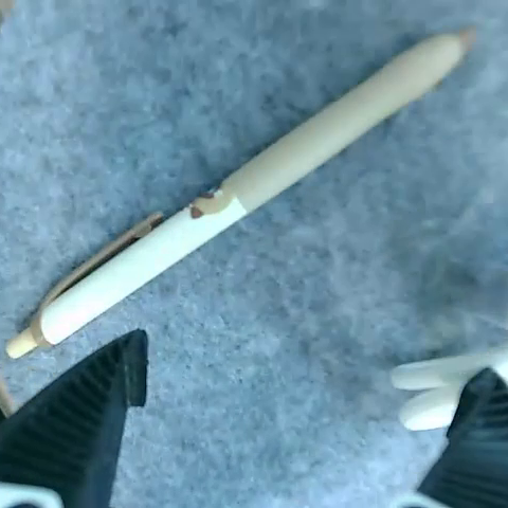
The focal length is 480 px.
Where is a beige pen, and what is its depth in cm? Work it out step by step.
Position in the image: (240, 192)
Edges: (7, 346), (471, 29)
Span in pixels = sqrt((471 - 7)**2 + (346 - 29)**2) = 562 px
Real span ~ 14.5 cm
Depth = focal length * real span / span in pixels = 480 * 14.5 / 562 = 12.4 cm
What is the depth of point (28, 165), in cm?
12.6
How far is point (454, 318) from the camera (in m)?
0.132
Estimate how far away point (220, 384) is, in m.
0.140
